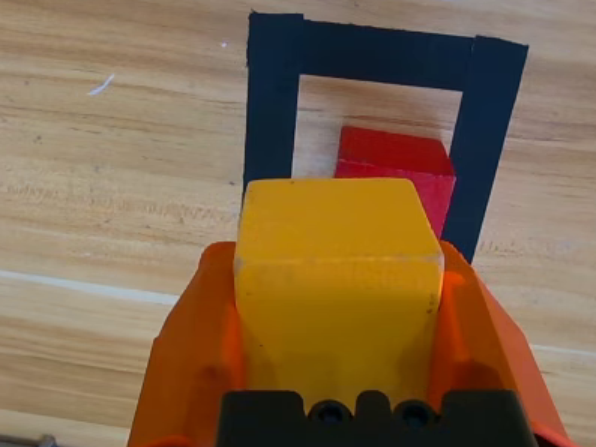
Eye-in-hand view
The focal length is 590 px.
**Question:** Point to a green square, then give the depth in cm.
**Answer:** Not found.

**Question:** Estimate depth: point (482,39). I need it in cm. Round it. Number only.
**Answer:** 21

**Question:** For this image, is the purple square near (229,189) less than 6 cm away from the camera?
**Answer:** No purple square in view.

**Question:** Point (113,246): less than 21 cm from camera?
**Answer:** No.

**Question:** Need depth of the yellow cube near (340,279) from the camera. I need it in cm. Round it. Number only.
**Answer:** 12

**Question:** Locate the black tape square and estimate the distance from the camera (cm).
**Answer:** (272,96), 23 cm

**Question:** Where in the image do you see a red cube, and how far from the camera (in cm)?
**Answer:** (395,164), 20 cm

